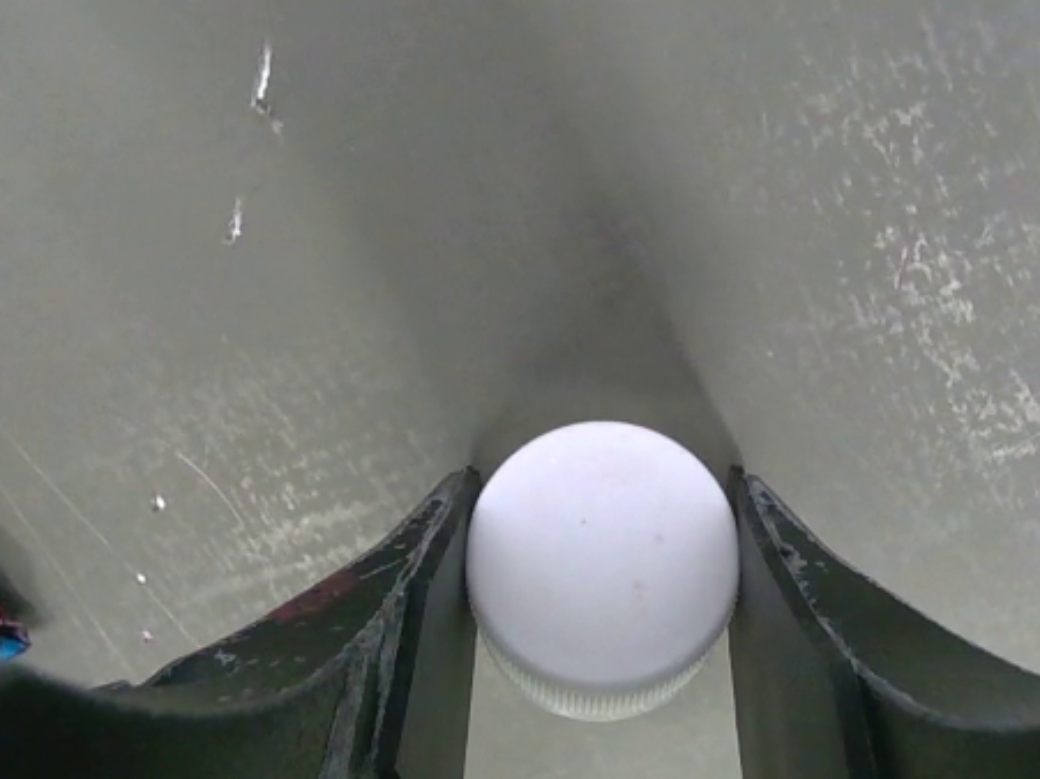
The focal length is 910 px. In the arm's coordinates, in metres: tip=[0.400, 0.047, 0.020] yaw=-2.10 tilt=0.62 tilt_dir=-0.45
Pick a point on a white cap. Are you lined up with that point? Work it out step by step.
White cap: at (600, 561)
Spot straight below the gripper: (611, 491)
Gap right in the image ≈ 0.000 m
Gap up in the image ≈ 0.000 m
Image right, in the arm's axes = (cos(yaw), sin(yaw)) = (cos(-2.10), sin(-2.10)) = (-0.505, -0.863)
Image up, in the arm's axes = (-sin(yaw), cos(yaw)) = (0.863, -0.505)
Move = gap right × image right + gap up × image up = 0.000 × (-0.505, -0.863) + 0.000 × (0.863, -0.505) = (0.000, 0.000) m
Goal = tip + move = (0.400, 0.047) + (0.000, 0.000) = (0.400, 0.047) m
Length of the move = √(0.000² + 0.000²) = 0.000 m
Lined up (within 0.02 m)? 0.000 < 0.02, so yes
